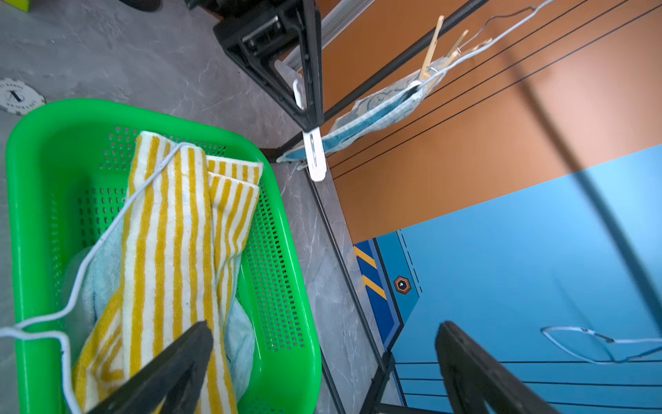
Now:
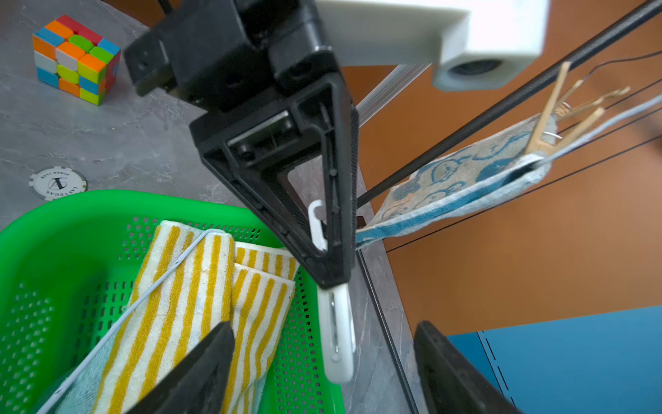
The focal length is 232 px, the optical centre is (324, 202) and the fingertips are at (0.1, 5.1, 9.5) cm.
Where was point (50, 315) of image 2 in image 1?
[55, 207]
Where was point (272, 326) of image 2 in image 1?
[244, 218]
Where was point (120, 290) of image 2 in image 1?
[106, 194]
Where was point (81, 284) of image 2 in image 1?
[73, 186]
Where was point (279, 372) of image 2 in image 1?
[250, 256]
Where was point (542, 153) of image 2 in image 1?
[423, 80]
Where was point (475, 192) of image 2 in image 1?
[384, 109]
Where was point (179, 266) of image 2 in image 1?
[163, 170]
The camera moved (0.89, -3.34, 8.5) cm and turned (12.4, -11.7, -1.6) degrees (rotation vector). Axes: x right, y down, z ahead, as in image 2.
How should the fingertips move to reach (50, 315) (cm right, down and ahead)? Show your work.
Same point in image 1: (55, 207)
Lens distortion: small
With the camera's turn undone = (55, 207) rotated by (-12.4, 11.7, 1.6) degrees = (141, 247)
Disparity in x = 141 - 50 = 91 px
Pixels from centre = 141 - 324 = -183 px
Depth = (focal length · move right - pixels from centre · move ahead) / disparity = (232 · 0.89 - (-183) · 8.5) / 91 = (206.48 - (-1555.5)) / 91 = 1761.98 / 91 = 19.4 cm
Right of the camera ≈ -23.0 cm
Down from the camera ≈ 9.0 cm
Offset = (right, down, depth) - fingertips = (-23.0, 9.0, 19.4) - (0.1, 5.1, 9.5) = (-23.1, 3.9, 9.9) cm
Would closing now pinch that exact spot? no
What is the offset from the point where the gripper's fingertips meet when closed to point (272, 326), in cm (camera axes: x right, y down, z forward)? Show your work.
Same point in image 1: (244, 218)
Lens distortion: small, but non-square pixels can throw off triangulation
Depth by eye ≈ 25.2 cm
Right of the camera ≈ -5.6 cm
Down from the camera ≈ 12.6 cm
Offset = (right, down, depth) - fingertips = (-5.6, 12.6, 25.2) - (0.1, 5.1, 9.5) = (-5.7, 7.5, 15.7) cm
Would closing now pinch that exact spot? no
